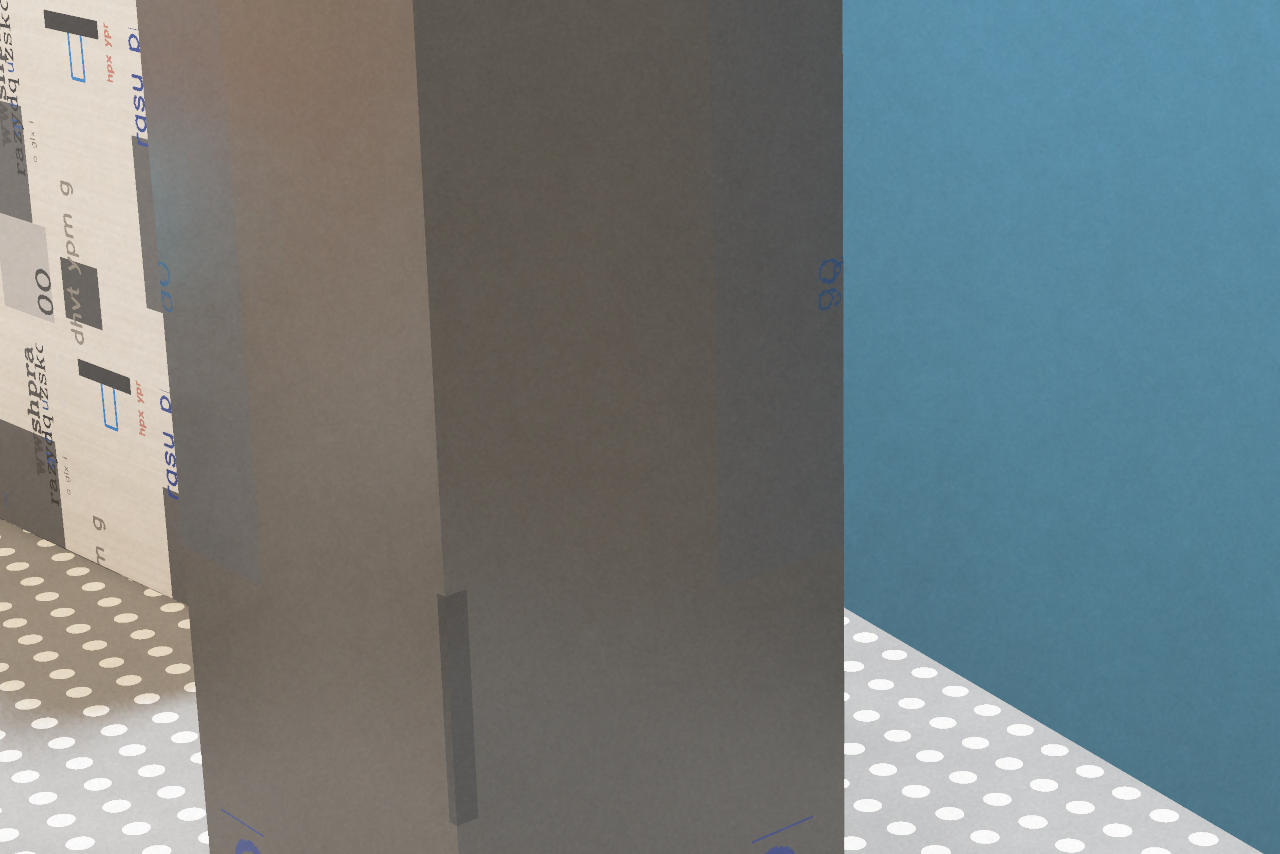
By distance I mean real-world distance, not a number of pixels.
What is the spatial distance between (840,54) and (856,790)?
169 millimetres

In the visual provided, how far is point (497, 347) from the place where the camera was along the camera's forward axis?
0.355m

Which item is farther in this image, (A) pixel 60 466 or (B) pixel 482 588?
(A) pixel 60 466

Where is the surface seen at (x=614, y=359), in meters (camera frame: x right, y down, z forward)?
(-0.003, -0.009, 0.368)

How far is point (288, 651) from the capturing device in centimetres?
39.5

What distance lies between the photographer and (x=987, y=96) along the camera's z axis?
0.758 m

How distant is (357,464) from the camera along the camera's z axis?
1.209 ft

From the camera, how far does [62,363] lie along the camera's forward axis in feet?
1.987

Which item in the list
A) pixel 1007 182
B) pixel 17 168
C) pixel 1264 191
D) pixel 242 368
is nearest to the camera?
pixel 242 368

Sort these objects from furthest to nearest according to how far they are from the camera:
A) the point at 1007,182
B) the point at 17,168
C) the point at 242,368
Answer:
the point at 1007,182, the point at 17,168, the point at 242,368

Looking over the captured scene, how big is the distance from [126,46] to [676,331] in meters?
0.220

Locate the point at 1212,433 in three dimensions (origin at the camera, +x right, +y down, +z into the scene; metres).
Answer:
(0.146, 0.002, 0.701)

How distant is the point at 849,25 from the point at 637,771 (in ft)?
1.505

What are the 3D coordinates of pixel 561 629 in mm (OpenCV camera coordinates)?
(-11, 28, 374)

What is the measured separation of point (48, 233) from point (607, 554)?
26.0 cm

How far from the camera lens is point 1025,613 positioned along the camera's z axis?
2.586 ft

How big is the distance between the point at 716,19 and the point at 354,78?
51 millimetres

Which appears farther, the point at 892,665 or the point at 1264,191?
the point at 1264,191

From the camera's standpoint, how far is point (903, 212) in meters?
0.805

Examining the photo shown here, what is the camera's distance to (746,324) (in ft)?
1.255

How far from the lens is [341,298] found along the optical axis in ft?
1.187

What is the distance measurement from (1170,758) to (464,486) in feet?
1.399
